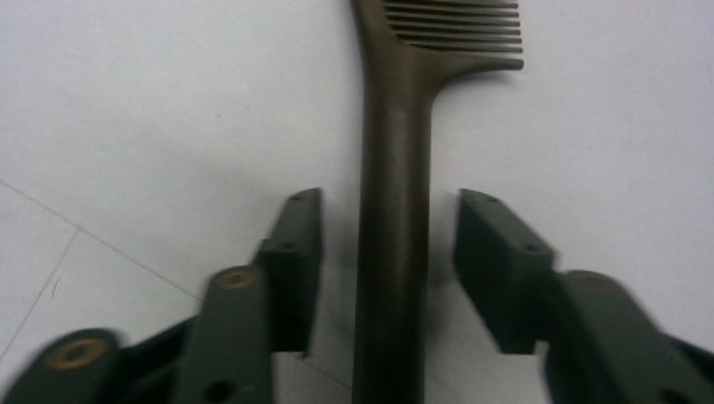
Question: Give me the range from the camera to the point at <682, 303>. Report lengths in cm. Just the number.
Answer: 10.8

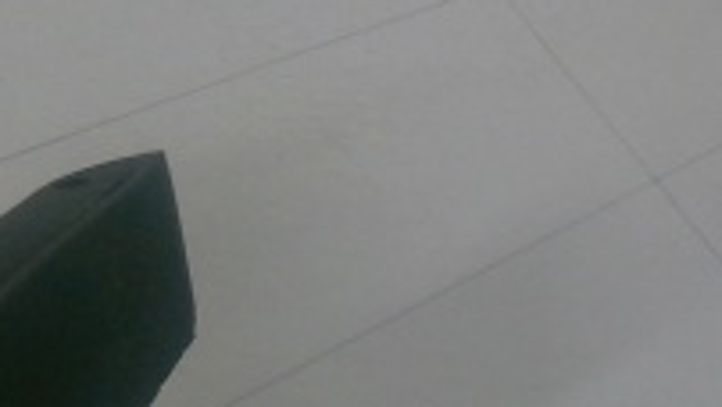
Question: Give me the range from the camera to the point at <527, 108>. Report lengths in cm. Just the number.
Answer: 24.5

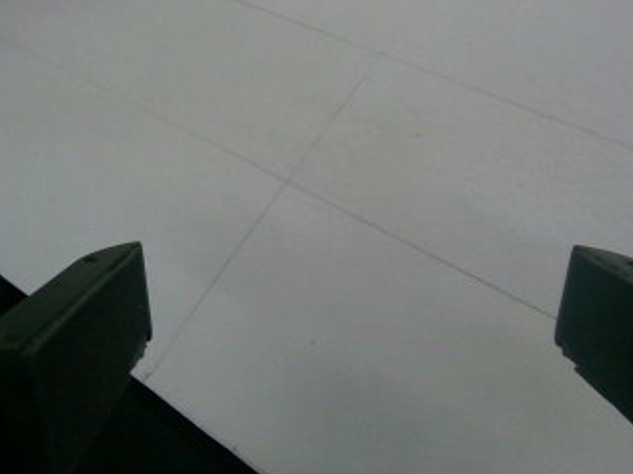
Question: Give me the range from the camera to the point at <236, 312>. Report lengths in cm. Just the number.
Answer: 18.8

